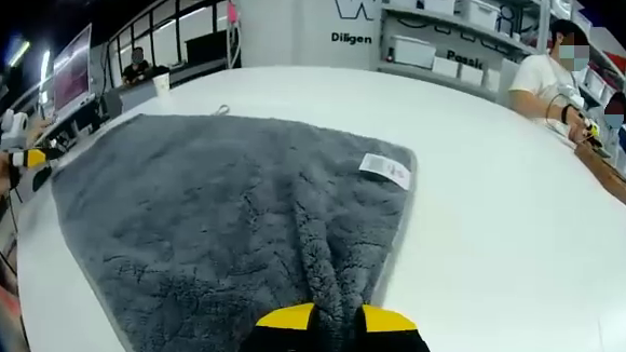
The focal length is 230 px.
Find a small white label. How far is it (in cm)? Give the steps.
Pixel: (376, 164)
Opposite edges: (362, 159), (409, 179)
Span in the image = sqrt((409 - 362)**2 + (179 - 159)**2) = 51 px
Actual span ~ 5.2 cm
Depth = focal length * actual span / span in the image = 230 * 5.2 / 51 = 23.5 cm
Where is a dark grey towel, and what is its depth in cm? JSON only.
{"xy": [205, 224], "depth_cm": 16.9}
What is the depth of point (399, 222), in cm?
17.8
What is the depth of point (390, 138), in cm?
31.0
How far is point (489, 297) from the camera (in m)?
0.125
